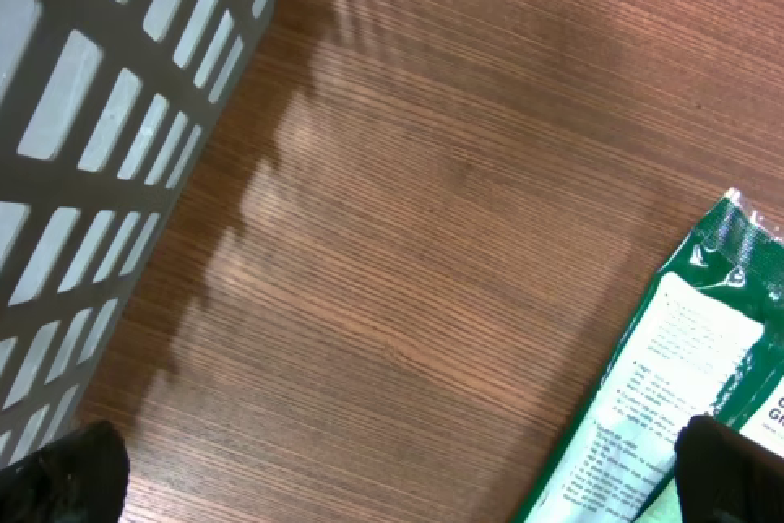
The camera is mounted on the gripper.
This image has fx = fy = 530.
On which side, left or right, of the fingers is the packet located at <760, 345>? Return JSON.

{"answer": "right"}

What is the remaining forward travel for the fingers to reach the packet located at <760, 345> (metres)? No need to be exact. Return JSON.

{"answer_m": 0.13}

